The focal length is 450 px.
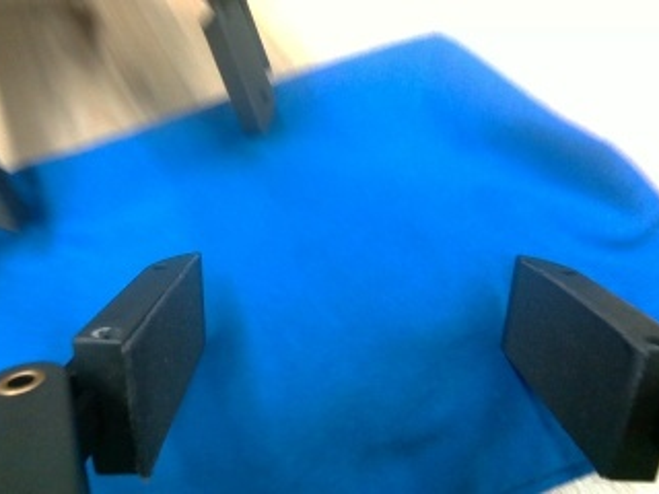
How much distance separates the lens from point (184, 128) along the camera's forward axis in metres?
0.154

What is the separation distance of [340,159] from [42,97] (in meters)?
0.128

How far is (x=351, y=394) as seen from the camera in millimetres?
95

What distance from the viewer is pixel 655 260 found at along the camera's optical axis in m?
0.116

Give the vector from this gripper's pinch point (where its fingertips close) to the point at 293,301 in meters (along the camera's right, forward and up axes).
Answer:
(-0.013, -0.004, -0.007)

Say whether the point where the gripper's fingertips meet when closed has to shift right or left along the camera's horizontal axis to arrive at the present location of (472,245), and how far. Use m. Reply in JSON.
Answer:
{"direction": "right", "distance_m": 0.033}

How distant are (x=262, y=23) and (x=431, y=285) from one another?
0.150 metres

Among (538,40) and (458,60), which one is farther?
(538,40)

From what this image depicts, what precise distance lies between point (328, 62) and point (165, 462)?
142mm

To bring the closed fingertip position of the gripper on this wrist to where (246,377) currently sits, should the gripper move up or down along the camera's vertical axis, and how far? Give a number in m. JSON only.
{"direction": "down", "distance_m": 0.022}

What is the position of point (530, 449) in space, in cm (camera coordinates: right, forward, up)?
(4.1, 9.3, -4.2)

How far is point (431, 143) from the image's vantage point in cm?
14.8

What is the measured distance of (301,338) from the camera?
101 millimetres

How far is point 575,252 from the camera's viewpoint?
119 mm

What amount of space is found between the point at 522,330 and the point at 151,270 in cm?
7.5

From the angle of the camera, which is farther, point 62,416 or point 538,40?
point 538,40

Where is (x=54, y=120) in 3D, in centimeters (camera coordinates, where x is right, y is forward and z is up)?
(-10.7, 16.9, 4.9)

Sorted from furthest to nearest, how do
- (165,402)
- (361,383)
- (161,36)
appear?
1. (161,36)
2. (361,383)
3. (165,402)

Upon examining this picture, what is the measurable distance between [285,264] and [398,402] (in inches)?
1.73

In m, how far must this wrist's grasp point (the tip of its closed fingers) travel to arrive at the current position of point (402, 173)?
0.043

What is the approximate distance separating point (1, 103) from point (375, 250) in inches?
6.45

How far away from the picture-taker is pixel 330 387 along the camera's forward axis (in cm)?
9.5

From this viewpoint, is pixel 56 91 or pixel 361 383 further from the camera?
pixel 56 91

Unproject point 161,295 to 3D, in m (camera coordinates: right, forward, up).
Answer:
(-0.028, 0.074, -0.008)

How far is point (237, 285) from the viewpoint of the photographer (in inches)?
4.40

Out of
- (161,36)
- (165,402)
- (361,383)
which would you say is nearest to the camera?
(165,402)

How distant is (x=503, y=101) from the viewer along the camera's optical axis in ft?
0.493
